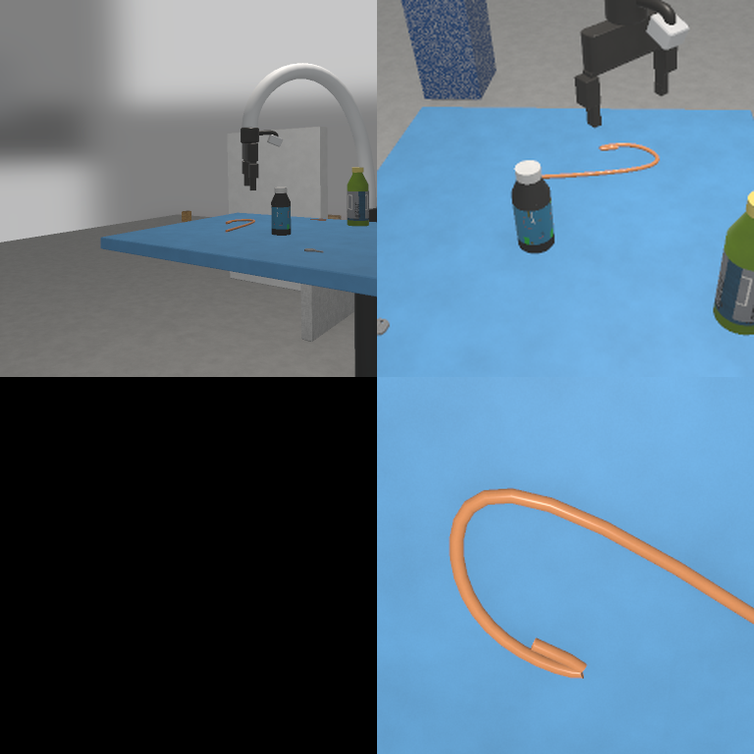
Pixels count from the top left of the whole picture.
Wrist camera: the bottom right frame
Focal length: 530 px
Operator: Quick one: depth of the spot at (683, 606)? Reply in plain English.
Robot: The estimated depth of the spot at (683, 606) from the camera is 24.2 centimetres.
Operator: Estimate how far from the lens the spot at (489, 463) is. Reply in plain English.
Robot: The depth of the spot at (489, 463) is 22.6 centimetres.
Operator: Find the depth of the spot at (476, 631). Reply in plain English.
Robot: Measured from the camera, the spot at (476, 631) is 25.4 centimetres away.
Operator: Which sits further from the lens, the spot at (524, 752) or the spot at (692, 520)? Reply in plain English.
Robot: Out of the spot at (692, 520) and the spot at (524, 752), the one further from the camera is the spot at (524, 752).
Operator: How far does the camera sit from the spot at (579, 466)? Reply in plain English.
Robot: The spot at (579, 466) has a depth from the camera of 22.3 centimetres.
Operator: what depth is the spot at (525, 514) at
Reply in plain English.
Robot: The camera is separated from the spot at (525, 514) by 23.2 centimetres.
